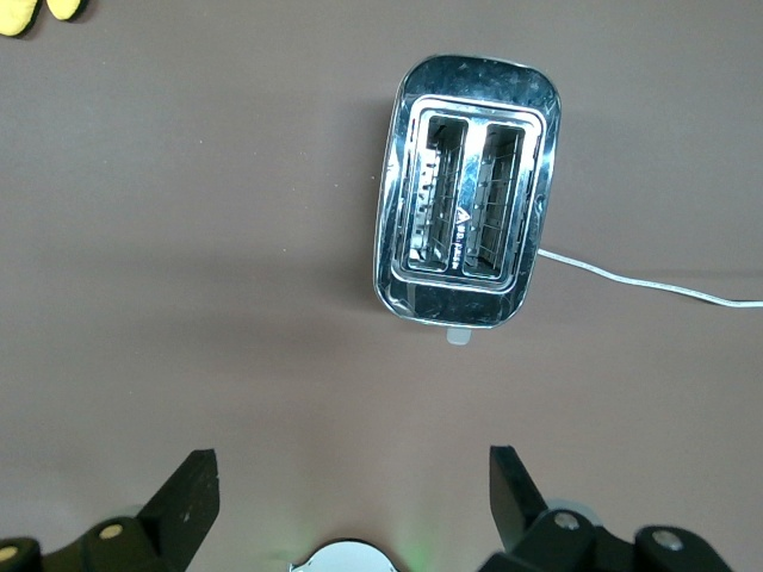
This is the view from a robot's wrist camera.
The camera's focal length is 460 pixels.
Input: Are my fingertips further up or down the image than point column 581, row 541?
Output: Up.
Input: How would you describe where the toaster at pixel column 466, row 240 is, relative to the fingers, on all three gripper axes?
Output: 9.1 cm right, 7.3 cm up and 27.9 cm forward.
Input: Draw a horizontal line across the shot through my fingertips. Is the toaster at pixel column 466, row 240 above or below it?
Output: Above.
